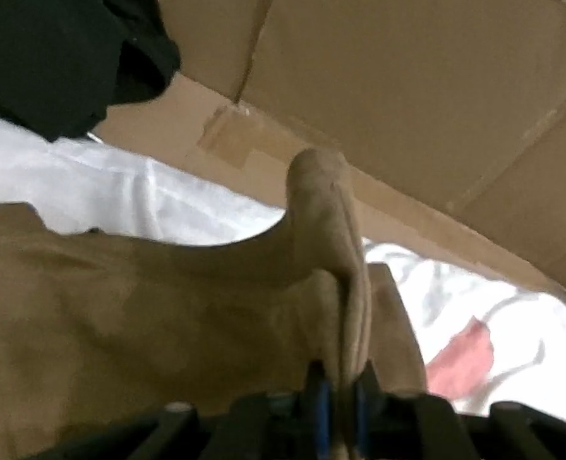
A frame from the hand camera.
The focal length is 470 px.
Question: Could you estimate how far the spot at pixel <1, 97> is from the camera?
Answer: Roughly 27.3 cm

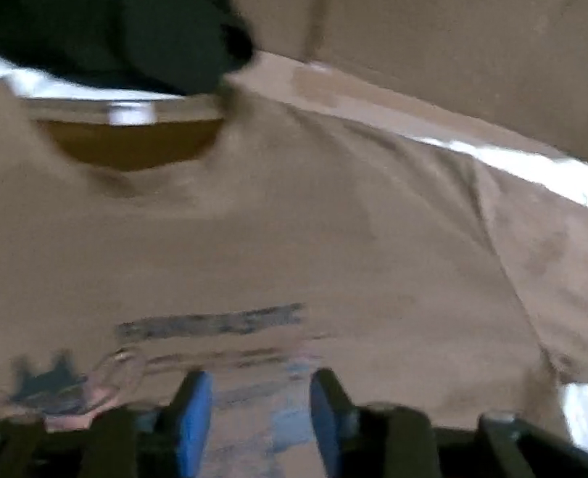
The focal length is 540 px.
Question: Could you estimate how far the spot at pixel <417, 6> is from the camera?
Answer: Roughly 48.0 cm

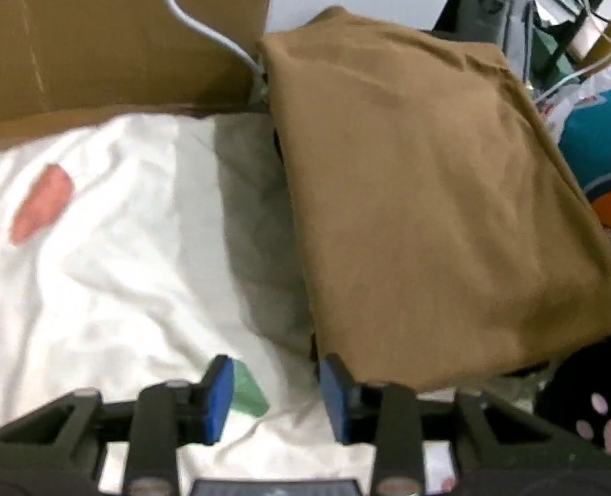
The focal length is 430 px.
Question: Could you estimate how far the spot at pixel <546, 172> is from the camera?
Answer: Roughly 32.0 cm

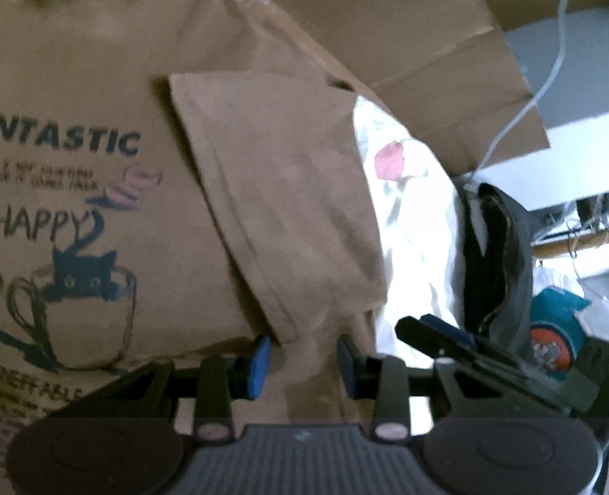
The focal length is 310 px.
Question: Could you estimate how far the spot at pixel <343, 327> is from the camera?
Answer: Roughly 21.2 cm

